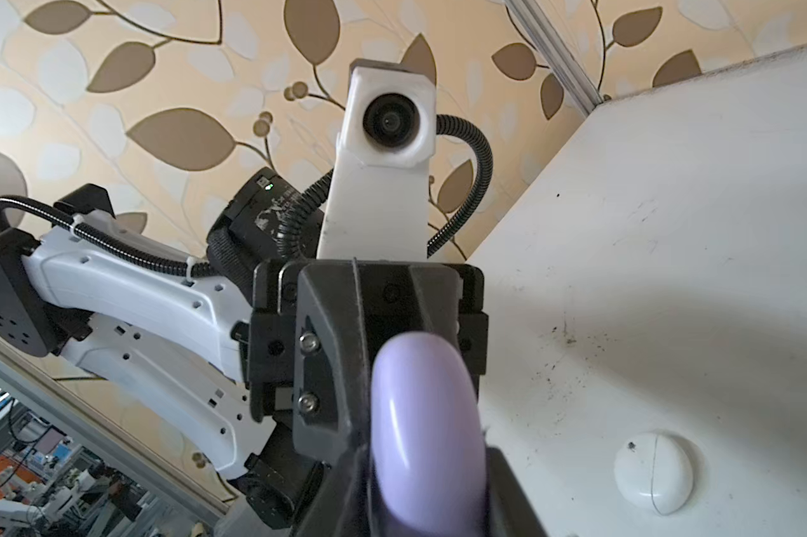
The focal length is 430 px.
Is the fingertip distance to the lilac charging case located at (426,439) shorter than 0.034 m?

Yep.

